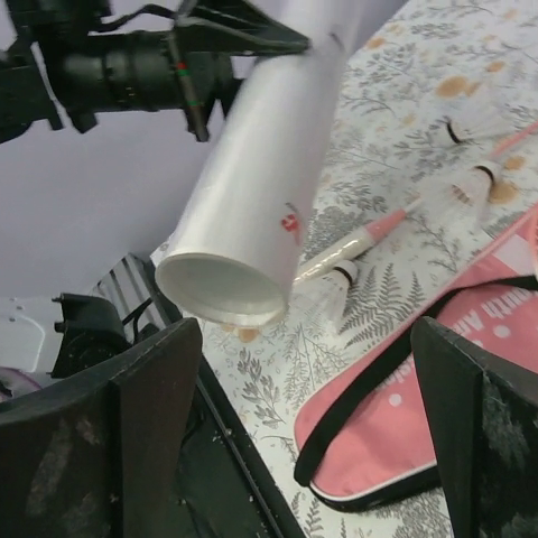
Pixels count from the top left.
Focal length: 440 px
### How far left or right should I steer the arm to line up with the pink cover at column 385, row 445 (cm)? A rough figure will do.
Right 6 centimetres.

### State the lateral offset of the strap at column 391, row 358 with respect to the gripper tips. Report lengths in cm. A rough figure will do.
Right 7 centimetres.

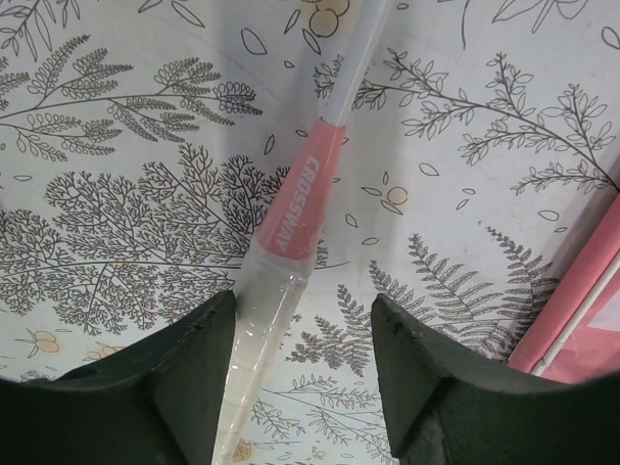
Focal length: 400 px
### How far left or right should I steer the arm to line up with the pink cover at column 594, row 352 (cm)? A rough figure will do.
Right 12 centimetres.

